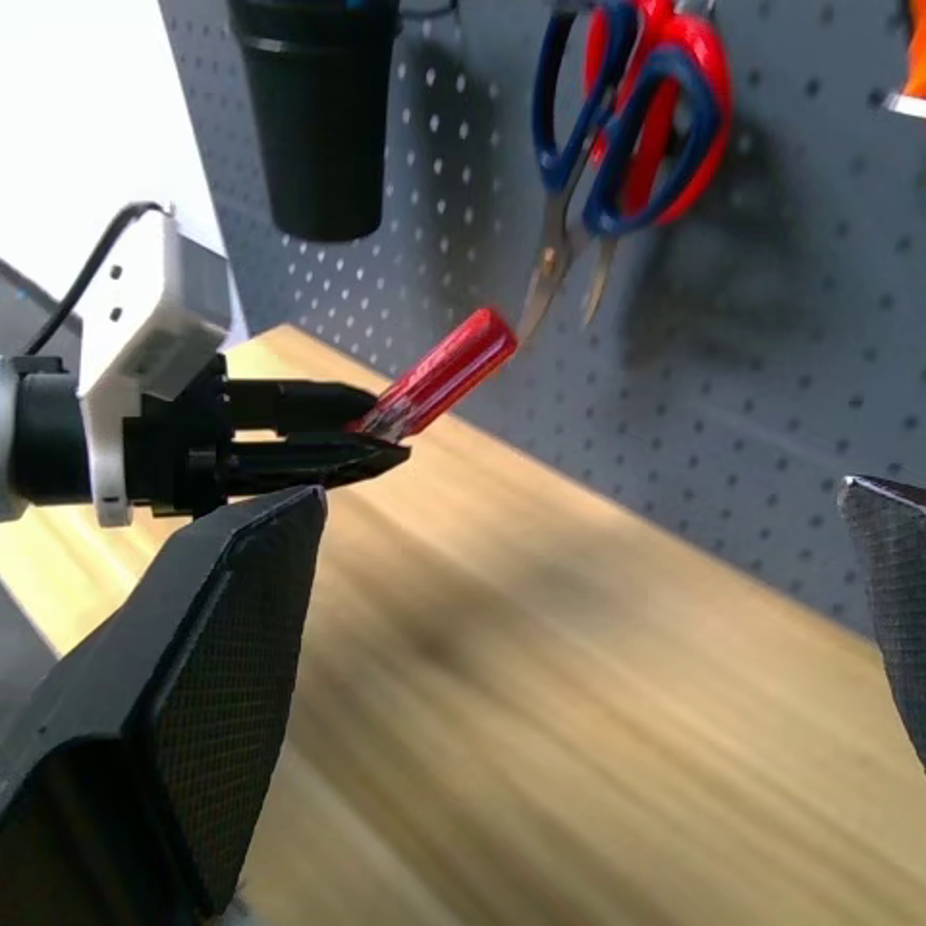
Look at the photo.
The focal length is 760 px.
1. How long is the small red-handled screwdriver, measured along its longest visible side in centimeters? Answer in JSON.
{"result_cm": 7.7}
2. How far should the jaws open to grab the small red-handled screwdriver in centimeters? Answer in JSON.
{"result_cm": 2.4}
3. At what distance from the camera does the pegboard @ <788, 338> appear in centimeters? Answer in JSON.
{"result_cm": 36.0}
